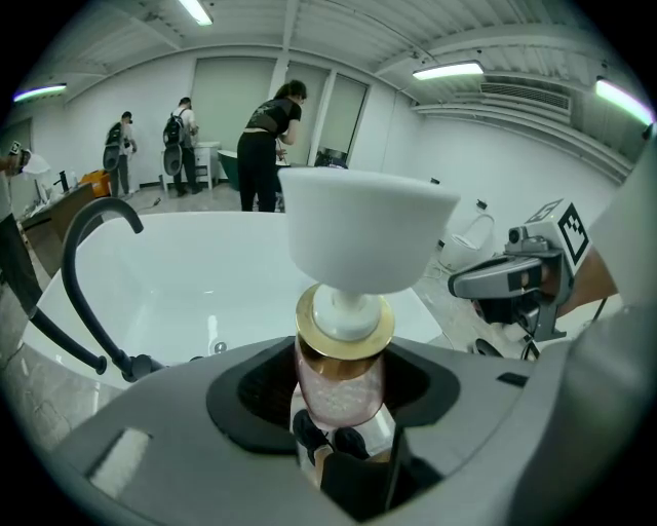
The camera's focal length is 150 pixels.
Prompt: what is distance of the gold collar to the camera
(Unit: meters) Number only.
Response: 0.07

